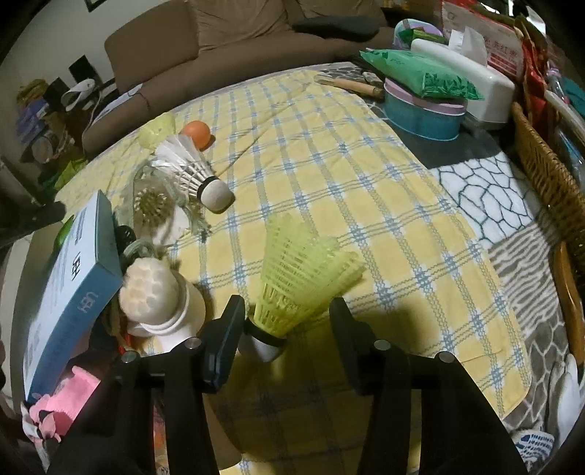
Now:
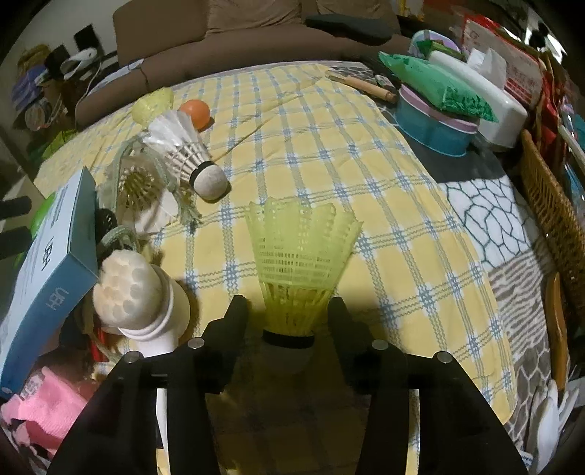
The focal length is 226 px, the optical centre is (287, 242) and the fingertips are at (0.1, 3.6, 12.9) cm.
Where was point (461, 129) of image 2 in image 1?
[448, 113]
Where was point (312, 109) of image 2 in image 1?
[304, 115]
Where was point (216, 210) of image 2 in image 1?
[223, 219]
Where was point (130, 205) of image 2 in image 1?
[146, 223]
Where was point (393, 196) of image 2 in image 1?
[384, 187]
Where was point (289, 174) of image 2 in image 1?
[286, 179]
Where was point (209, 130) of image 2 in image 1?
[211, 148]
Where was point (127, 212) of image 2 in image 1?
[144, 229]
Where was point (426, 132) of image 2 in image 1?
[415, 121]
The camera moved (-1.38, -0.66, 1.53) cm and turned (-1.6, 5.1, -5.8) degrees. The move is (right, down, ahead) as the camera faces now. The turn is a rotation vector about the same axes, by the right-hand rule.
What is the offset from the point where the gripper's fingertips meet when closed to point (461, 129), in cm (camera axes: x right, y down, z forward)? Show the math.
Match in image 1: (448, 113)
Lens distortion: too large to triangulate
Depth by eye: about 16.2 cm
Right of the camera: about 18.4 cm
Down from the camera: about -11.9 cm
From the fingertips = (right, down, depth) - fingertips = (18.4, -11.9, 16.2) - (0.1, 3.6, 12.9) = (18.3, -15.5, 3.3) cm
Between the fingers? no
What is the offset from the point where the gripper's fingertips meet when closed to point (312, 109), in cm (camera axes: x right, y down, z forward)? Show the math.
Match in image 1: (304, 115)
Lens distortion: large, but it mostly cancels out here
With the camera's turn undone = (304, 115) rotated by (1.6, -5.1, 5.8) degrees = (297, 109)
Disparity in x = 297 - 312 = -15 px
Pixels from centre = 297 - 287 = 10 px
Depth = (focal length * move right - pixels from centre * move ahead) / disparity = (226 * (-1.38) - 10 * 1.53) / (-15) = (-311.88 - 15.3) / (-15) = -327.18 / (-15) = 21.8 cm
Right of the camera: about 2.8 cm
Down from the camera: about -14.8 cm
From the fingertips = (right, down, depth) - fingertips = (2.8, -14.8, 21.8) - (0.1, 3.6, 12.9) = (2.7, -18.4, 8.9) cm
Between the fingers? no
